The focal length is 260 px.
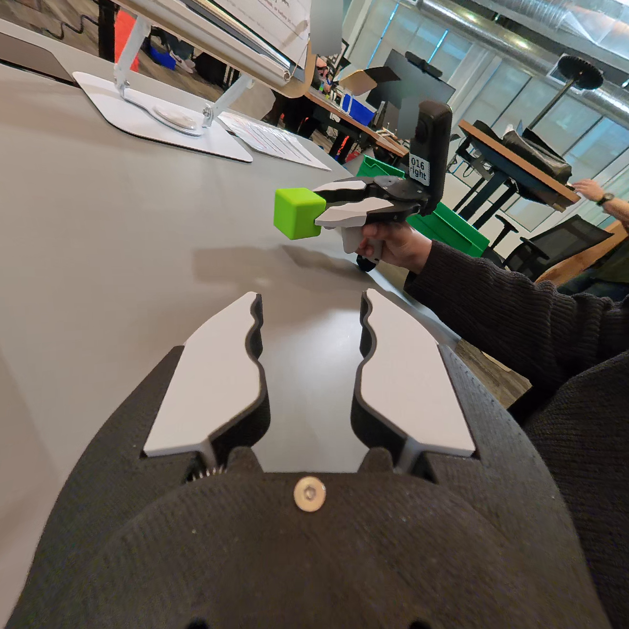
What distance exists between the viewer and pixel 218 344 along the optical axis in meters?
0.09

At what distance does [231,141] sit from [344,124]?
2667 millimetres

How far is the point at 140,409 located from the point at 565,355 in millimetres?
445

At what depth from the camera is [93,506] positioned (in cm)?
5.2

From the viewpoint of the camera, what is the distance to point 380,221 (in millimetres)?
307

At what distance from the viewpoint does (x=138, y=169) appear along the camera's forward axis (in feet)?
0.98

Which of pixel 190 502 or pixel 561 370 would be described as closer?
pixel 190 502

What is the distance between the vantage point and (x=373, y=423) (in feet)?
0.23

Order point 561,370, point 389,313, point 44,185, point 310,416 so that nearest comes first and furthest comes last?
point 389,313 → point 310,416 → point 44,185 → point 561,370

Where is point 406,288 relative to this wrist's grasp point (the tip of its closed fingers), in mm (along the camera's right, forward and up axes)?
(141, 254, 30)

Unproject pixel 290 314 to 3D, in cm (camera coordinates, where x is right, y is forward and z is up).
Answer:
(-2.4, 26.1, 0.0)

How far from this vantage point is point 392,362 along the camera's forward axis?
84 mm

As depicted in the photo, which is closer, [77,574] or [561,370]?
[77,574]

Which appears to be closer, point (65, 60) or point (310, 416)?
point (310, 416)

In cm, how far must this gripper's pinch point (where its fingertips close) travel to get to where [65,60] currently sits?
57.7

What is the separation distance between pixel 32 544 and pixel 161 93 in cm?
67.1

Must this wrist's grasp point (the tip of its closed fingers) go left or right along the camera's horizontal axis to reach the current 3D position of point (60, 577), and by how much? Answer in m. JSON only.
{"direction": "left", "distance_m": 0.040}

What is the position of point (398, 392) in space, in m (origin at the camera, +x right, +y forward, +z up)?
(0.024, 0.075, -0.022)

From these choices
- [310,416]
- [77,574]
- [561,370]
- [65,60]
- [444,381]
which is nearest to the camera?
[77,574]

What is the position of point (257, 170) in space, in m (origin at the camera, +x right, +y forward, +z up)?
(-0.103, 0.479, 0.262)

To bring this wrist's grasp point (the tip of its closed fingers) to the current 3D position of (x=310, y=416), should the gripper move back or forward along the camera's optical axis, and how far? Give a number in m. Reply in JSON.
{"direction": "forward", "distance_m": 0.052}

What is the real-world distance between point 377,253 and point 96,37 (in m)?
4.17

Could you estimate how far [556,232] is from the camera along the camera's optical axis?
6.776ft

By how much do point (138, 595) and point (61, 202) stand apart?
0.931 ft

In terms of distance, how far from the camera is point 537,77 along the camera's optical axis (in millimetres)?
4949

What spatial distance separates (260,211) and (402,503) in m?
0.39

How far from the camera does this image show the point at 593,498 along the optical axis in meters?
0.20
